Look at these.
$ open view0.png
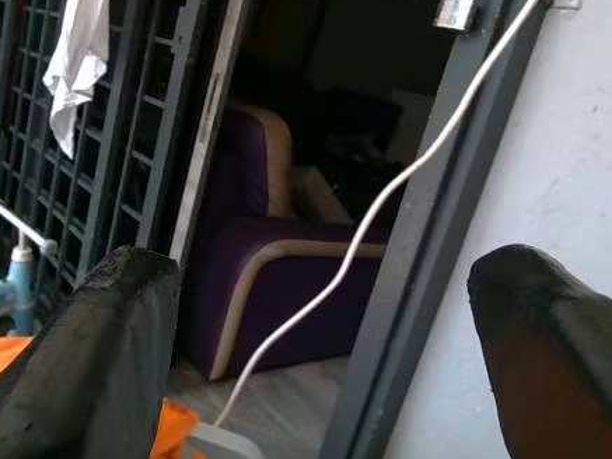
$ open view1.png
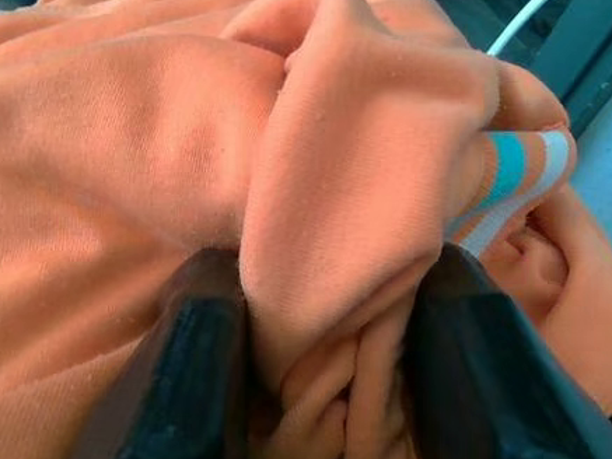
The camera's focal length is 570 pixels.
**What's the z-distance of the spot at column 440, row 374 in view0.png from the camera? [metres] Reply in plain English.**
Its depth is about 0.80 m.

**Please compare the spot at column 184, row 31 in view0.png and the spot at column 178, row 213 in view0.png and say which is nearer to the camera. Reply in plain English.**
The spot at column 184, row 31 in view0.png is the nearer one.

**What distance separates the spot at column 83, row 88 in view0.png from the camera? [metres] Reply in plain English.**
Approximately 1.21 m.

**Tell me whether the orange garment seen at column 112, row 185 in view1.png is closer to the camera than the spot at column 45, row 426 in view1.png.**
No.

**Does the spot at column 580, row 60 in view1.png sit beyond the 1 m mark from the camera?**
No.

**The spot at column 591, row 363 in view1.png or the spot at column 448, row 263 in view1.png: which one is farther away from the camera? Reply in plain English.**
The spot at column 591, row 363 in view1.png is more distant.

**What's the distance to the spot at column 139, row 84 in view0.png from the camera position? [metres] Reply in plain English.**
I'd estimate 1.23 m.

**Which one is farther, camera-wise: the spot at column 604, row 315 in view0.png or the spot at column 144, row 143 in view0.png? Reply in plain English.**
Looks like the spot at column 144, row 143 in view0.png.

